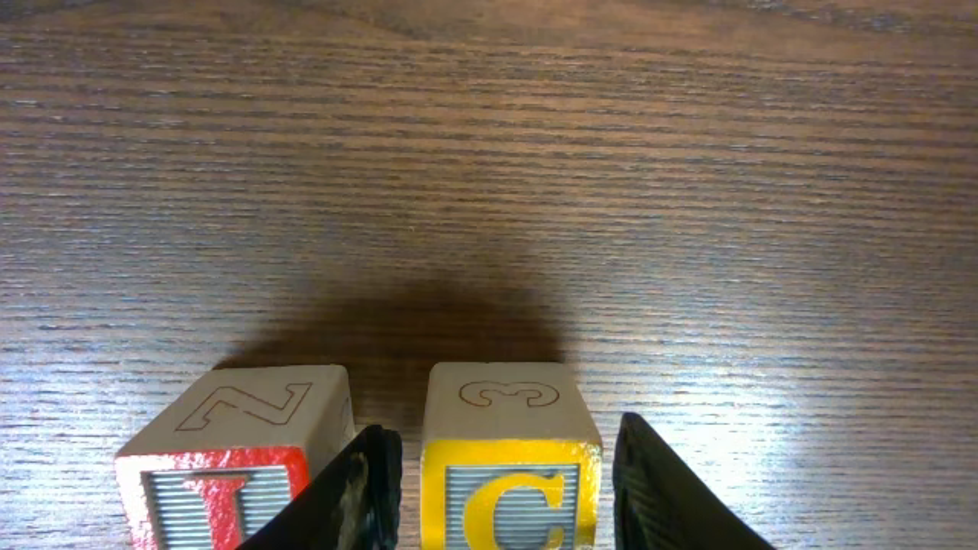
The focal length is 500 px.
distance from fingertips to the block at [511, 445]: 0.7in
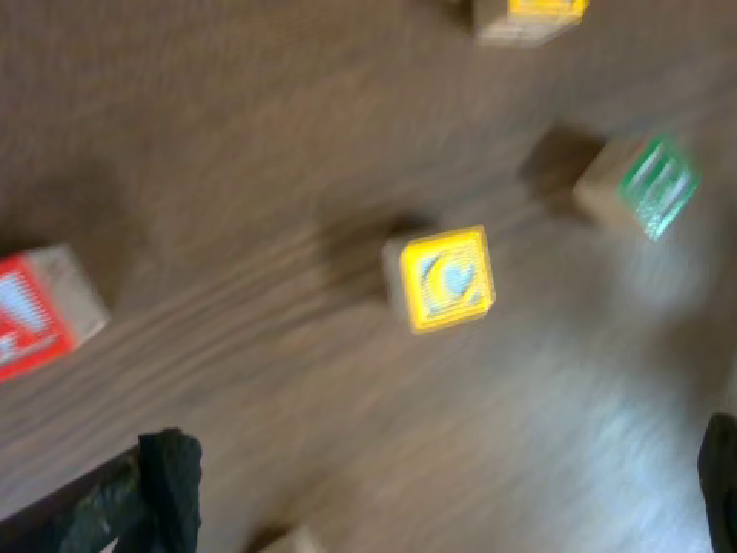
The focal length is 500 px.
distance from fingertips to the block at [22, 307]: 4.9in
